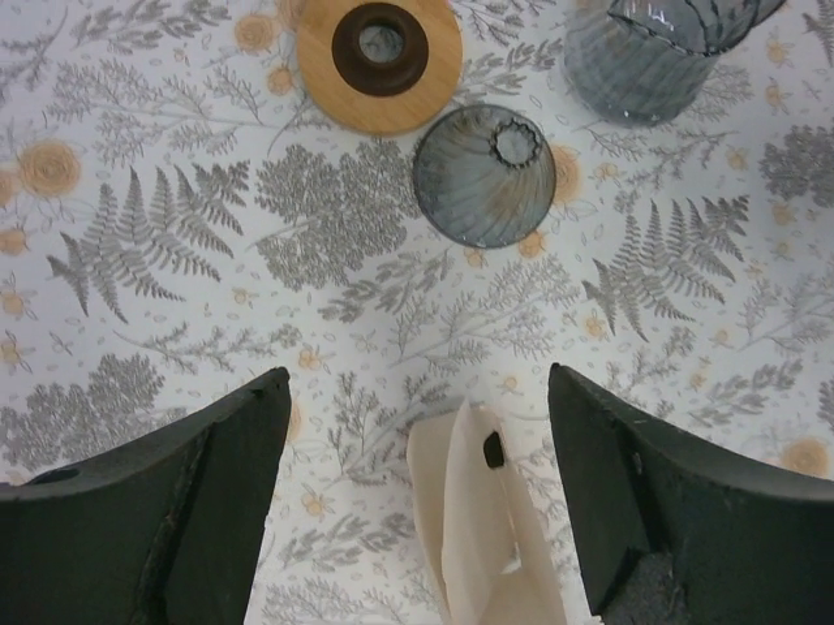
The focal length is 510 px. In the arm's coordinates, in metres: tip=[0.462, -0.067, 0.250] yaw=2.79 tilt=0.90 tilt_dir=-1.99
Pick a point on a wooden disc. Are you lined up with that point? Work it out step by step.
Wooden disc: at (404, 111)
Spot straight below the gripper: (395, 350)
Offset right in the image ~ 0.007 m
Offset up in the image ~ 0.173 m
Image right, in the arm's axes = (cos(yaw), sin(yaw)) = (cos(2.79), sin(2.79)) = (-0.939, 0.344)
Image up, in the arm's axes = (-sin(yaw), cos(yaw)) = (-0.344, -0.939)
Move = offset right * image right + offset up * image up = 0.007 * (-0.939, 0.344) + 0.173 * (-0.344, -0.939) = (-0.066, -0.160) m
Goal = tip + move = (0.462, -0.067) + (-0.066, -0.160) = (0.396, -0.227) m
Distance to move = sqrt((-0.066)**2 + (-0.160)**2) = 0.173 m
Lined up (within 0.02 m)? 0.173 >= 0.02, so no
